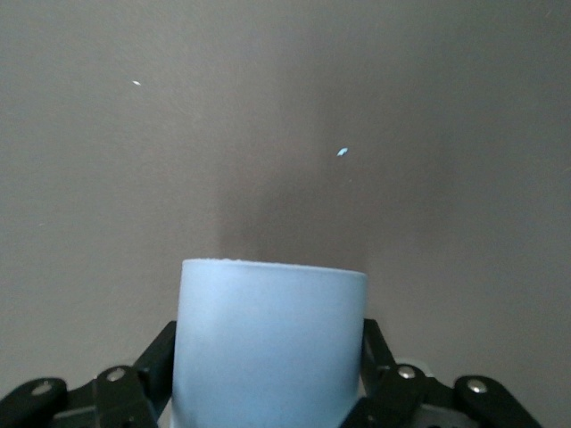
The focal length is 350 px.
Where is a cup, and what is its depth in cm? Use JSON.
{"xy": [270, 332], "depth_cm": 10.3}
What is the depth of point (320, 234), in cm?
23.7
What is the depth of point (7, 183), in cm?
23.0
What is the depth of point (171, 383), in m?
0.137
